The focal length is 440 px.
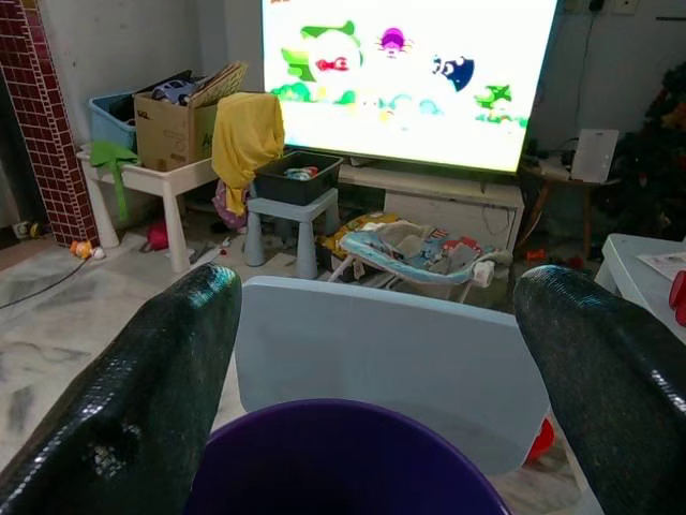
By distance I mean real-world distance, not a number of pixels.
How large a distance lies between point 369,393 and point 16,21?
168.8 cm

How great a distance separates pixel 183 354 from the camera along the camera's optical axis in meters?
0.069

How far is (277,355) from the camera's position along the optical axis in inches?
19.91

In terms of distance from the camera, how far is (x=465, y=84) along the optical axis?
1.699 meters

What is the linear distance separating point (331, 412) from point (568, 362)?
1.065 ft

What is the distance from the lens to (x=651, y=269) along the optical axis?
910 millimetres

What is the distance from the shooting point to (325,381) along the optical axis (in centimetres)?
50.1

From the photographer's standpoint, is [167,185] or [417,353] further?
[167,185]

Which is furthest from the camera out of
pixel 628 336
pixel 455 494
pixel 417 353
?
pixel 417 353

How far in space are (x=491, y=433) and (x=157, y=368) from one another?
1.566ft

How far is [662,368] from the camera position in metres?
0.061

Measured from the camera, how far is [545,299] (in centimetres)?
9.0

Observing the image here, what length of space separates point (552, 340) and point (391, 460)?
339mm

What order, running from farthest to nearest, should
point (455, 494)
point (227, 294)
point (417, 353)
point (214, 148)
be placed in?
point (214, 148) > point (417, 353) > point (455, 494) > point (227, 294)

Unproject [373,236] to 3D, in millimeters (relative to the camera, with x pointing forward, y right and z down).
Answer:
(1335, 97, -52)

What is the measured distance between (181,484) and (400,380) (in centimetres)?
42.8

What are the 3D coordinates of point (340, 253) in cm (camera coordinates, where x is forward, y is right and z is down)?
(159.2, -0.6, 0.1)

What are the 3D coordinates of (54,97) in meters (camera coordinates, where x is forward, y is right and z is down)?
(1.539, -1.020, -0.555)

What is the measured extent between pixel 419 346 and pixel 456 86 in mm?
1513

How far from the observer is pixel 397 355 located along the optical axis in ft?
1.530

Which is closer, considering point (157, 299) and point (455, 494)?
point (157, 299)

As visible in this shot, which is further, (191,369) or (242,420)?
(242,420)

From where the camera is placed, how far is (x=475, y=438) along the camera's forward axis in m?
0.473
